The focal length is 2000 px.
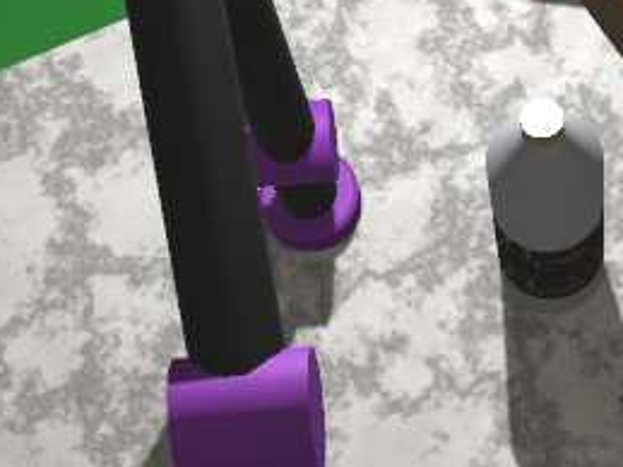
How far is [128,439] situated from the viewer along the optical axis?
1.689 metres

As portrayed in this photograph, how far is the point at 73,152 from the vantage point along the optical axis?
1.789 metres

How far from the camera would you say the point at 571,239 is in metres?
1.518

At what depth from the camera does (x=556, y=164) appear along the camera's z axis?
1.430 m

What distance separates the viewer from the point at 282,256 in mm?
1728

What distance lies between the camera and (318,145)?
61.99 inches
